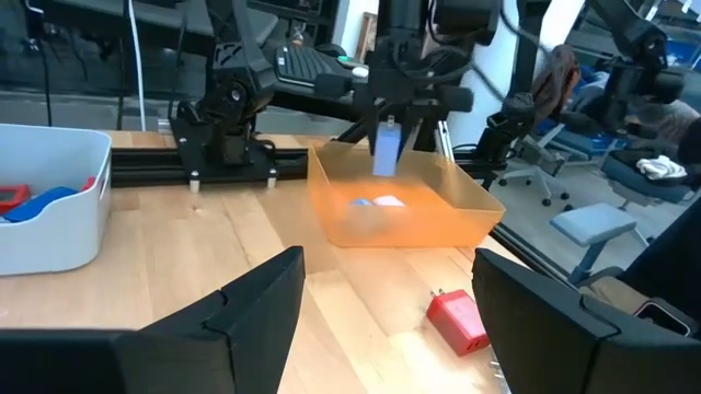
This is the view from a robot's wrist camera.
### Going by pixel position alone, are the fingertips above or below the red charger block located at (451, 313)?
above

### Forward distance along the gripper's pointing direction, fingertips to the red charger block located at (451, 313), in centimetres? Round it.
19

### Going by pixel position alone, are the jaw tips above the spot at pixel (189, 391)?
yes

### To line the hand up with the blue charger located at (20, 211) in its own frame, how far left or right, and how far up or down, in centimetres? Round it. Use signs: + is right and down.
[-33, 7]

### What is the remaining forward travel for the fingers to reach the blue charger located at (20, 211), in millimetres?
218

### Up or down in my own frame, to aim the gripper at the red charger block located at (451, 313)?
down

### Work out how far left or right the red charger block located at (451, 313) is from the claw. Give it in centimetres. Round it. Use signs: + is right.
9

